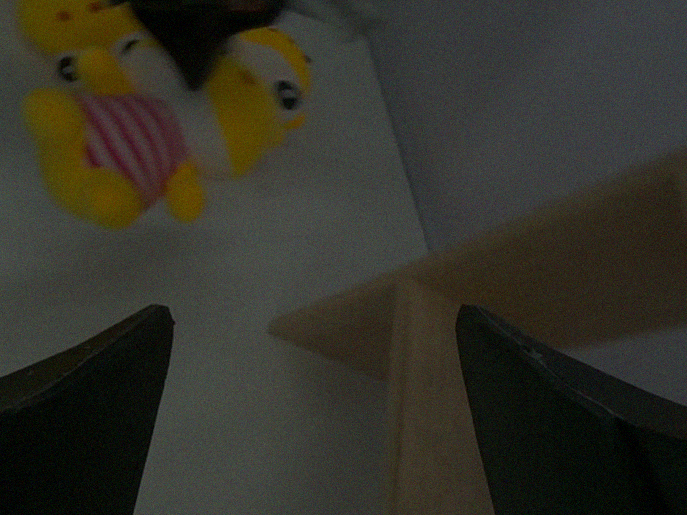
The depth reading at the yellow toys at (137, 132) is 329 mm.
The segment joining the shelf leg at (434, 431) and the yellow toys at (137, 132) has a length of 292 mm.
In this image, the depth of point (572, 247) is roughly 361 mm.
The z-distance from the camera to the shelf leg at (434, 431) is 393 mm.
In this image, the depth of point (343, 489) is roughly 581 mm.
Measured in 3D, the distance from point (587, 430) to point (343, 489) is 553 mm.
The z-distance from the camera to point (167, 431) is 477 mm.
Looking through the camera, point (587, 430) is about 78 mm away.
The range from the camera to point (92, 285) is 475 mm.
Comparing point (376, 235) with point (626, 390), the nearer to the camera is point (626, 390).
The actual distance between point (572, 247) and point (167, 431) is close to 373 mm.
